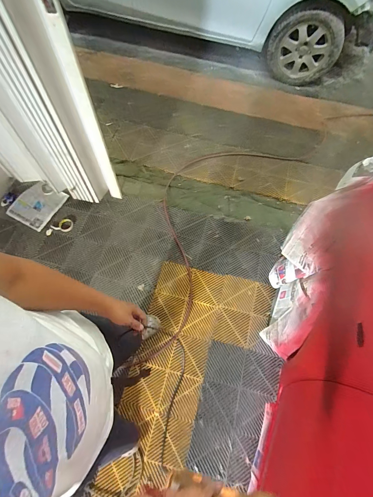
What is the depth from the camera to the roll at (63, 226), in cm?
164.5
